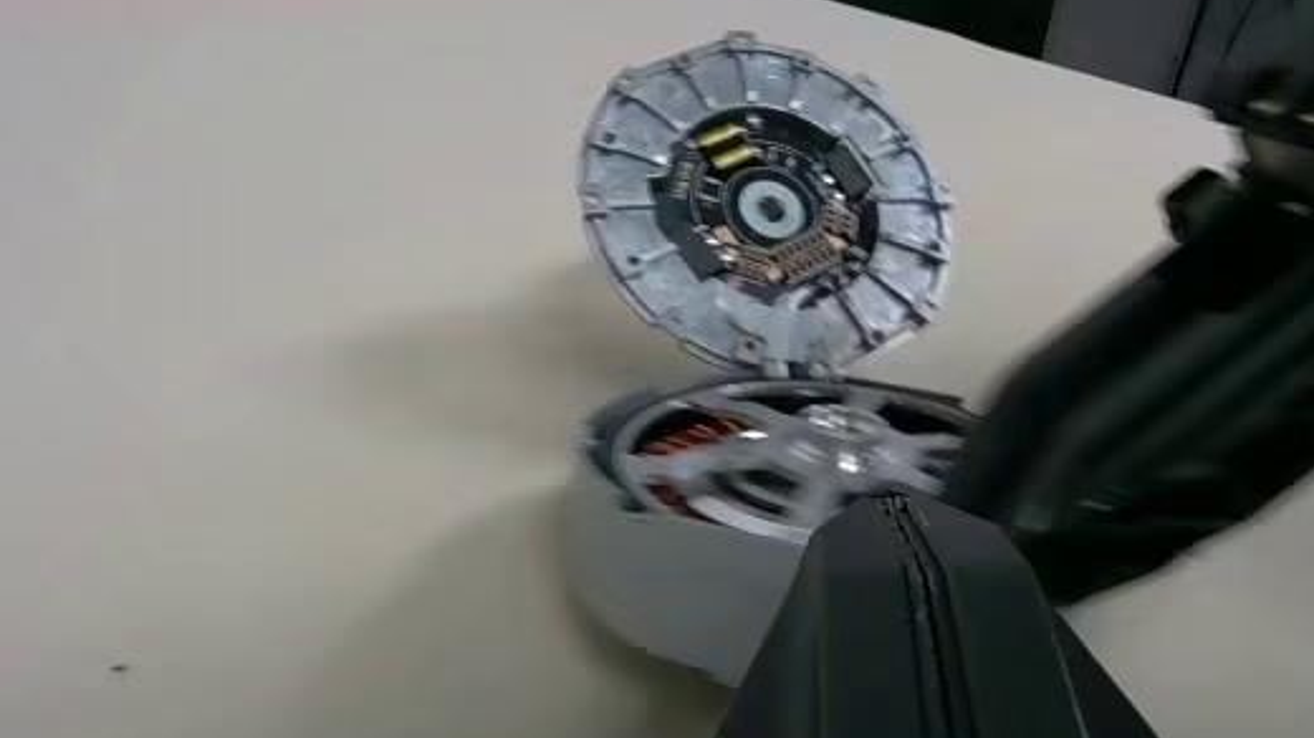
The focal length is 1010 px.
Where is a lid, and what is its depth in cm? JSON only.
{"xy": [766, 211], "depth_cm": 23.6}
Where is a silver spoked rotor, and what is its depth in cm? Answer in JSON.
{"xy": [754, 456], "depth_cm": 17.2}
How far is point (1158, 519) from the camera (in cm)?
12.0
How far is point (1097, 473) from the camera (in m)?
0.12
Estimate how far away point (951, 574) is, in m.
0.07
